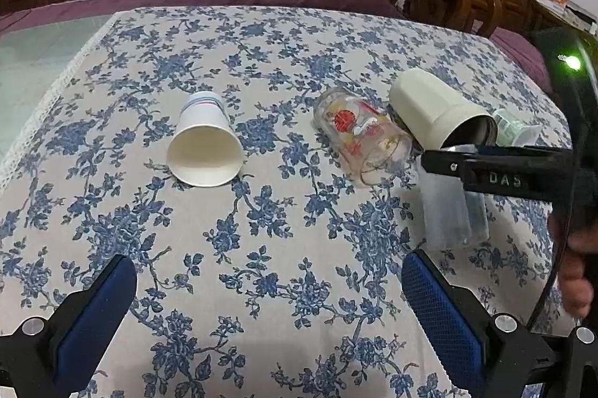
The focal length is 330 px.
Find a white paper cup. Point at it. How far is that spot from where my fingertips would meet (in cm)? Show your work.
Where the fingertips would meet: pixel (269, 248), depth ≈ 13.1 cm
White paper cup: pixel (206, 152), depth ≈ 29.6 cm
Forward = object depth - fingertip depth = 29.6 - 13.1 = 16.5 cm
Right of the fingertips ≈ -5.7 cm
Down from the fingertips ≈ -4.4 cm
Distance = sqrt(forward^2 + right^2 + down^2) = sqrt(16.5^2 + (-5.7)^2 + (-4.4)^2) = 18.0 cm
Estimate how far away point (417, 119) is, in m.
0.341
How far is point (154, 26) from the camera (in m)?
0.595
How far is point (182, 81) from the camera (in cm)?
44.6
